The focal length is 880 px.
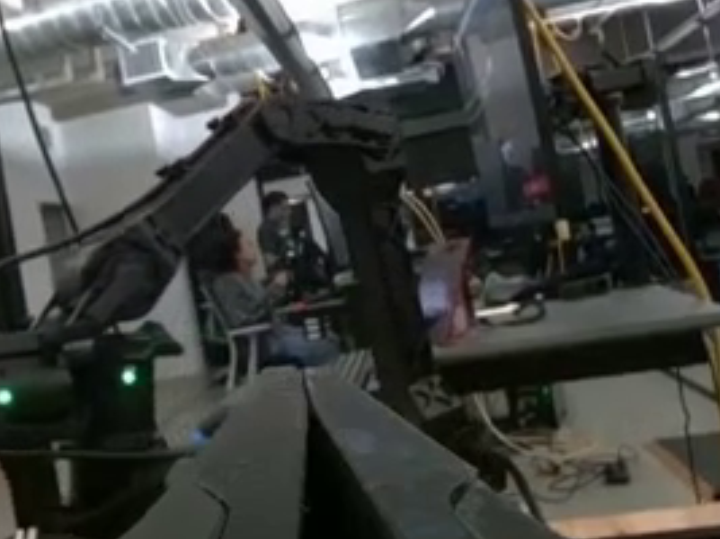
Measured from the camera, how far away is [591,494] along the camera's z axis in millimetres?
3258

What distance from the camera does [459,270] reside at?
129.7 cm

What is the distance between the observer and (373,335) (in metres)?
0.730

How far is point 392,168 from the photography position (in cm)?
71.4

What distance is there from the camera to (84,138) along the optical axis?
16.859 feet

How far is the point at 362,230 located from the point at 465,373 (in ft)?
1.568

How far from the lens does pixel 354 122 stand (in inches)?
27.42

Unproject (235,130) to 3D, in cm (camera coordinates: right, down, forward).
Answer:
(-9.3, -10.2, 63.5)

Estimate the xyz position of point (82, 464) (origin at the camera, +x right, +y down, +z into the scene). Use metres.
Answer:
(-0.178, 0.125, 0.540)

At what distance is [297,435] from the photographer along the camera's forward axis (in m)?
0.084

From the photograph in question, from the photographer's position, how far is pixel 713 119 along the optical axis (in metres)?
5.302

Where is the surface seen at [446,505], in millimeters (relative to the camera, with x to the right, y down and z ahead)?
(6, 19, 72)

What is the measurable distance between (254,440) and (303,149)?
61.3 cm

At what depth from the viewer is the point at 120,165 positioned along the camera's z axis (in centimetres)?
520.8
